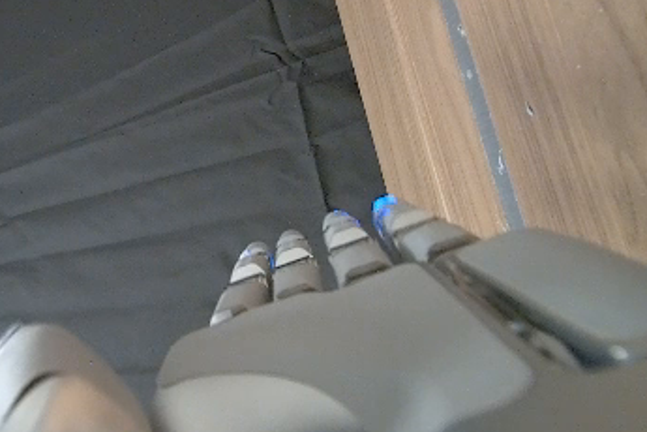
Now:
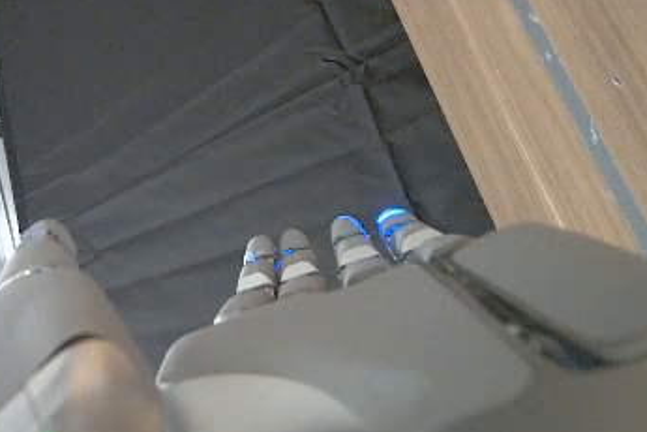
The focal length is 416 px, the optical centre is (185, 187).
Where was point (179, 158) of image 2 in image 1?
[104, 130]
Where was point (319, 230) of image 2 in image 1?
[238, 223]
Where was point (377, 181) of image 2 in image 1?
[300, 182]
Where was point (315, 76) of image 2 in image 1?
[254, 65]
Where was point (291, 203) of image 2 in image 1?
[215, 194]
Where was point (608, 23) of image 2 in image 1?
[531, 44]
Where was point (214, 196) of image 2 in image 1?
[137, 176]
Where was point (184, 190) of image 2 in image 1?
[107, 165]
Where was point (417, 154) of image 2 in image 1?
[340, 161]
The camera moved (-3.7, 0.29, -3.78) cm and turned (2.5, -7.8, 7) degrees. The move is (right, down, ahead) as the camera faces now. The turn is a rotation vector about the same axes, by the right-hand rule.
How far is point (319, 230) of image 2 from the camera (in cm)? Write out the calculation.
Same point in image 1: (238, 223)
Lens distortion: small
Corrected for the turn = (238, 223) rotated by (-2.5, 7.8, -7) degrees = (302, 232)
Shift in x = 302 - 319 = -17 px
Pixels from centre = 302 - 185 = 117 px
Depth = (focal length × move right - pixels from centre × move ahead) / shift = (416 × (-3.7) - 117 × (-3.78)) / (-17) = (-1539.2 - (-442.26)) / (-17) = -1096.94 / (-17) = 64.5 cm
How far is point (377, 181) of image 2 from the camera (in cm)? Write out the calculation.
Same point in image 1: (300, 182)
Lens distortion: small
Corrected for the turn = (300, 182) rotated by (-2.5, 7.8, -7) degrees = (363, 182)
Shift in x = 363 - 377 = -14 px
Pixels from centre = 363 - 185 = 178 px
Depth = (focal length × move right - pixels from centre × move ahead) / shift = (416 × (-3.7) - 178 × (-3.78)) / (-14) = (-1539.2 - (-672.84)) / (-14) = -866.36 / (-14) = 61.9 cm
